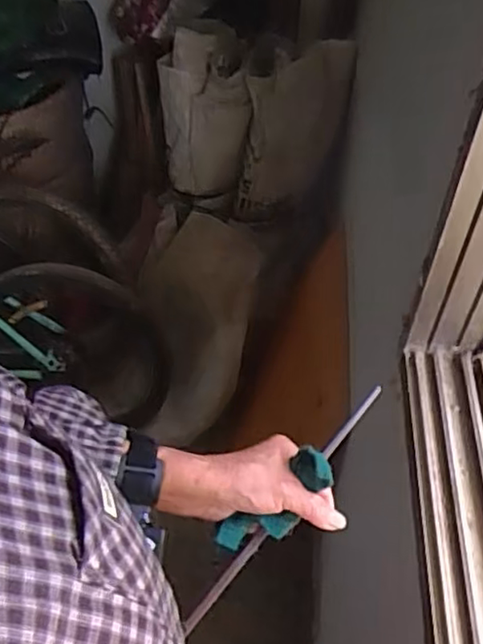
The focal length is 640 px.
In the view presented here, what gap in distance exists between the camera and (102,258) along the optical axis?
69.63 inches

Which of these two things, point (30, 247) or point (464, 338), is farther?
point (30, 247)

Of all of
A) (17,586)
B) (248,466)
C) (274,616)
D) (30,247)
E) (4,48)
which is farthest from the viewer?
(30,247)

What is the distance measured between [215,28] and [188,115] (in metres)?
0.262

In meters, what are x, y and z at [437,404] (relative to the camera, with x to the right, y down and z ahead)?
(0.224, 0.095, 0.747)

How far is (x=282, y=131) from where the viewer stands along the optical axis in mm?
1559

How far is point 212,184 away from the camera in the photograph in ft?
5.834

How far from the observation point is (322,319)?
6.049ft

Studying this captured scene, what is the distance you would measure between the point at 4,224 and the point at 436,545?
157.8 centimetres

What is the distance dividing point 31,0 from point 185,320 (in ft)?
3.125

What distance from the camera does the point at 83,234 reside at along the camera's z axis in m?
1.741

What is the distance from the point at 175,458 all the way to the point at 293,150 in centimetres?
123.6

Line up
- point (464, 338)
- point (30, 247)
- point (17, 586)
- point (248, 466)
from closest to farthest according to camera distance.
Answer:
point (17, 586) → point (248, 466) → point (464, 338) → point (30, 247)

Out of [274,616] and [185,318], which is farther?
[185,318]

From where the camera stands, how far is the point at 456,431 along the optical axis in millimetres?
723

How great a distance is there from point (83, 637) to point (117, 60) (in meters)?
1.938

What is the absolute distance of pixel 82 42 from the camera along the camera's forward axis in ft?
5.796

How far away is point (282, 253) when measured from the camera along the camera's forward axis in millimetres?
1766

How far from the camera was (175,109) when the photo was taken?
1.707m

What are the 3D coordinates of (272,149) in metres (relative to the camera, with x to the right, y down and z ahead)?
(0.075, -0.425, 1.599)

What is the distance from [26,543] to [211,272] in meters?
1.540

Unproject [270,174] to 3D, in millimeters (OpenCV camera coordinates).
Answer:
(73, -373, 1640)

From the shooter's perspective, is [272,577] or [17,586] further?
[272,577]
